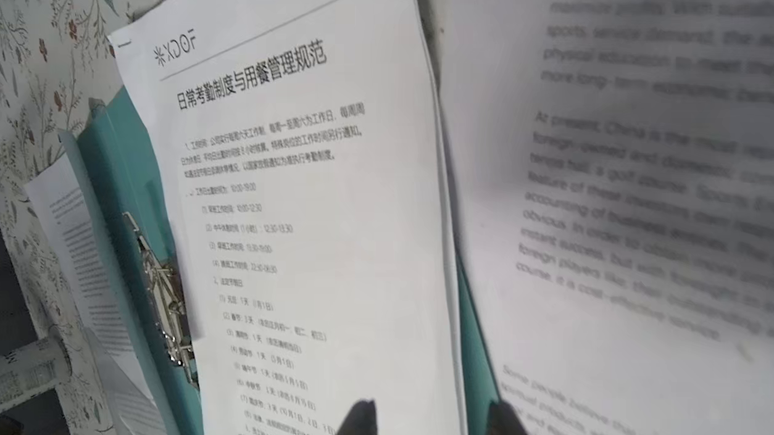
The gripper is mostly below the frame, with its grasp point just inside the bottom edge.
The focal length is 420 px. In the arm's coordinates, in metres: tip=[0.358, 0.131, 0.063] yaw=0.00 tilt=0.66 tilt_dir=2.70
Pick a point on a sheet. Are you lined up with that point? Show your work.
Sheet: pixel (744, 90)
Spot straight below the gripper: (518, 325)
Gap right in the image ~ 0.051 m
Gap up in the image ~ 0.069 m
Image right, in the arm's axes = (cos(yaw), sin(yaw)) = (cos(0.00), sin(0.00)) = (1.000, 0.000)
Image up, in the arm's axes = (-sin(yaw), cos(yaw)) = (0.000, 1.000)
Move = gap right * image right + gap up * image up = 0.051 * (1.000, 0.000) + 0.069 * (0.000, 1.000) = (0.051, 0.069) m
Target = tip + move = (0.358, 0.131) + (0.051, 0.069) = (0.409, 0.200) m
Length of the move = sqrt(0.051**2 + 0.069**2) = 0.086 m
Lined up (within 0.02 m)? 0.086 >= 0.02, so no
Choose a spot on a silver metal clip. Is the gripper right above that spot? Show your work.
Silver metal clip: pixel (163, 285)
Spot straight below the gripper: (518, 325)
Gap right in the image ~ -0.221 m
Gap up in the image ~ -0.036 m, after correcting for the viewing angle (in raw pixels, the point is above the landing spot)
Image right, in the arm's axes = (cos(yaw), sin(yaw)) = (cos(0.00), sin(0.00)) = (1.000, 0.000)
Image up, in the arm's axes = (-sin(yaw), cos(yaw)) = (0.000, 1.000)
Move = gap right * image right + gap up * image up = -0.221 * (1.000, 0.000) + (-0.036) * (0.000, 1.000) = (-0.221, -0.036) m
Target = tip + move = (0.358, 0.131) + (-0.221, -0.036) = (0.137, 0.095) m
Length of the move = sqrt((-0.221)**2 + (-0.036)**2) = 0.224 m
Lined up (within 0.02 m)? 0.224 >= 0.02, so no
